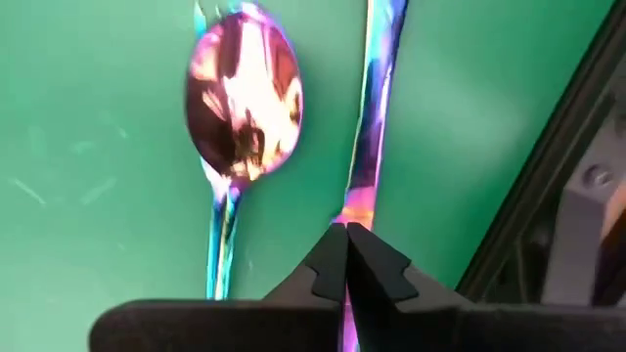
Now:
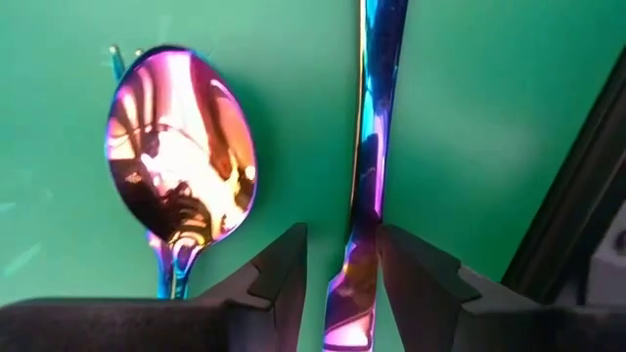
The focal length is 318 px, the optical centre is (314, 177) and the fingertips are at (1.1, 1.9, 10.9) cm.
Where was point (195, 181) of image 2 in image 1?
[257, 109]
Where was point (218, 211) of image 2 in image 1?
[273, 138]
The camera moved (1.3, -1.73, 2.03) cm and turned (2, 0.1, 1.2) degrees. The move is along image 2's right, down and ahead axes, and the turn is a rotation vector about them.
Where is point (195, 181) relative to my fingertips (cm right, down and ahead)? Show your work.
Match in image 1: (257, 109)
Lens distortion: small
With the camera's turn undone = (257, 109) rotated by (-2, -0.1, -1.2) degrees = (256, 122)
Parallax in x = 256 - 195 = 61 px
Pixels from centre = 256 - 314 = -58 px
Depth = (focal length · move right - pixels from centre · move ahead) / parallax = (318 · 1.3 - (-58) · 2.03) / 61 = (413.4 - (-117.74)) / 61 = 531.14 / 61 = 8.7 cm
Right of the camera = (x - centre x) · depth / focal length = (195 - 314) · 8.7 / 318 = -3.3 cm
Down from the camera = (y - centre y) · depth / focal length = (181 - 177) · 8.7 / 318 = 0.1 cm
From the fingertips = (right, down, depth) - fingertips = (-3.3, 0.1, 8.7) - (1.1, 1.9, 10.9) = (-4.4, -1.8, -2.2) cm
Would the fingertips close on that exact spot? no
